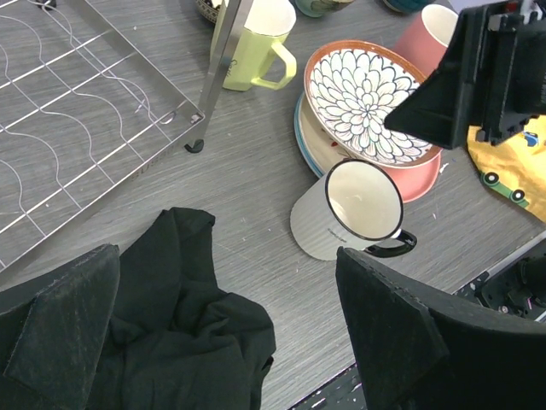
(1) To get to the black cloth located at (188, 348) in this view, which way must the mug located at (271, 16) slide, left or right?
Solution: Left
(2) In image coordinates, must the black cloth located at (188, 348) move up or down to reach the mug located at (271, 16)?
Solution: Up
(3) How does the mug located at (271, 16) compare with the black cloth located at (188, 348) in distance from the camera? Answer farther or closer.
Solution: Farther
